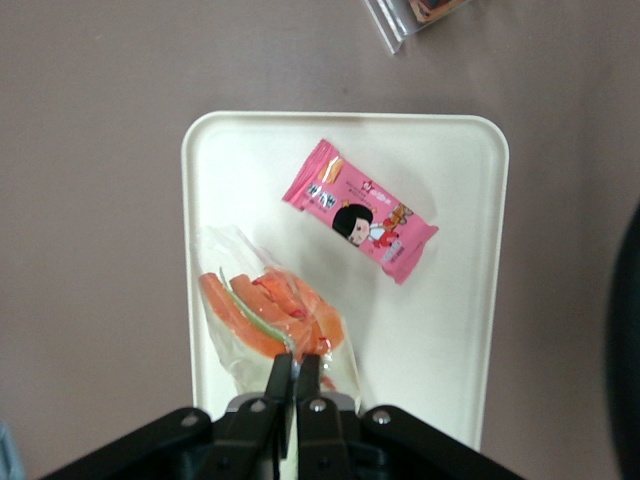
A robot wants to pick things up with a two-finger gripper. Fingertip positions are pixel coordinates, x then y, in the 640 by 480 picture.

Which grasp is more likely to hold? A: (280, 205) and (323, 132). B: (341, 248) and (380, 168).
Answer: B

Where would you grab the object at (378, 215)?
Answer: [[339, 246], [392, 179]]

